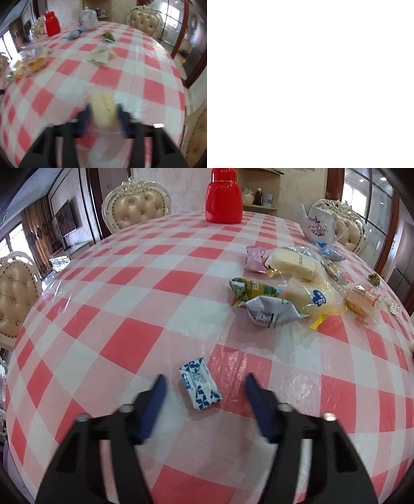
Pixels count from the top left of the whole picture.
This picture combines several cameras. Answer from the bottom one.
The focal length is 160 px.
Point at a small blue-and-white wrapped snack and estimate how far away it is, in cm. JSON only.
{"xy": [200, 387], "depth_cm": 11.0}
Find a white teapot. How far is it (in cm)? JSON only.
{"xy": [319, 224], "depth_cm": 32.1}
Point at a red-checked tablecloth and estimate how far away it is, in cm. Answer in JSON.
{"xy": [129, 338], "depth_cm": 15.7}
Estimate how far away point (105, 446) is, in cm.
8.9
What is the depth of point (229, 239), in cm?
34.1
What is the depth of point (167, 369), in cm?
13.6
